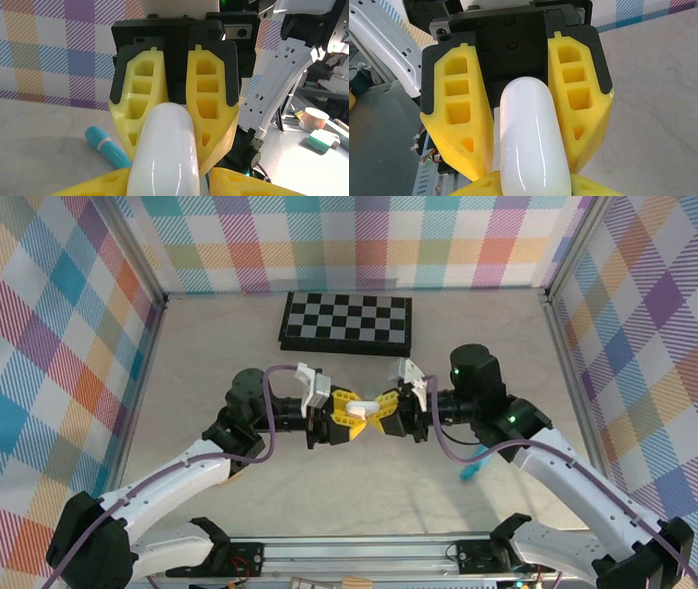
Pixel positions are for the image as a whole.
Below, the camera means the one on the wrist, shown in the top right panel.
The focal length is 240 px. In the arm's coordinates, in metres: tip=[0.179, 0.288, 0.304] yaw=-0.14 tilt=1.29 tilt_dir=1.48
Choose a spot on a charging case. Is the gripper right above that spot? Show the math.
Charging case: pixel (534, 153)
Spot straight below the gripper: (536, 189)
Error right in the image ≈ 0.004 m
Error up in the image ≈ -0.005 m (measured parallel to the ground, though from here the point appears above the landing spot)
Image right, in the arm's axes = (cos(yaw), sin(yaw)) = (cos(-0.14), sin(-0.14)) = (0.990, -0.140)
Image up, in the arm's axes = (-sin(yaw), cos(yaw)) = (0.140, 0.990)
Move = error right × image right + error up × image up = 0.004 × (0.990, -0.140) + (-0.005) × (0.140, 0.990) = (0.003, -0.006) m
New position = tip + move = (0.179, 0.288) + (0.003, -0.006) = (0.182, 0.282) m
Length of the move = √(0.003² + (-0.006)²) = 0.007 m
Lined up (within 0.02 m)? 0.007 < 0.02, so yes
